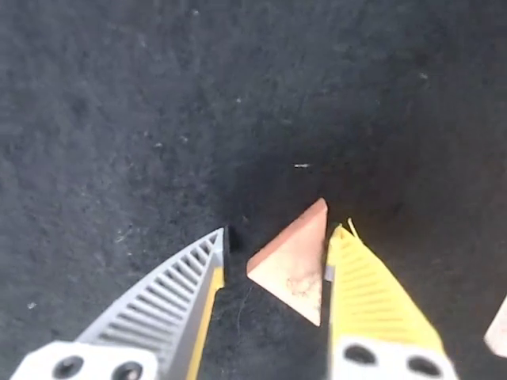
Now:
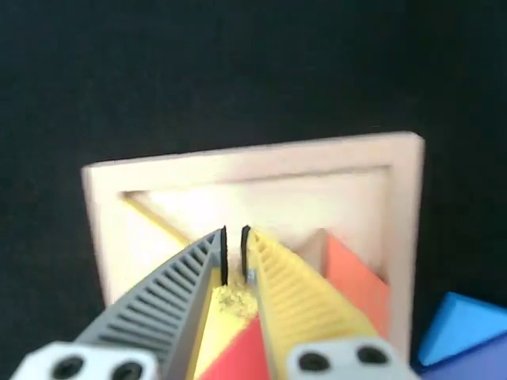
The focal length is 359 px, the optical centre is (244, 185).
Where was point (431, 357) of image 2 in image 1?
out of view
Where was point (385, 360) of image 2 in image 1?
on the gripper
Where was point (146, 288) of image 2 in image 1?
on the gripper
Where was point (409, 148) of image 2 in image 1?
out of view
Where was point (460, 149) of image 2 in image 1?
out of view
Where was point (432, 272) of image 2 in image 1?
out of view
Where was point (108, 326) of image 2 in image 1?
on the gripper
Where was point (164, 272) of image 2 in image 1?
on the gripper
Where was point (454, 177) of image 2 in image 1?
out of view
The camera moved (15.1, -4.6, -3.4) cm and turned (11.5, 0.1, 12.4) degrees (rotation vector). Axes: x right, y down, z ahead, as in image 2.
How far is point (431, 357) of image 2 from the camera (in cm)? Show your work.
Match in image 1: out of view, so can't triangulate
Estimated depth ≈ 15.5 cm
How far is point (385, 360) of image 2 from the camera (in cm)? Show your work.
Match in image 1: it moves with the camera, so can't triangulate
Estimated depth ≈ 7.4 cm
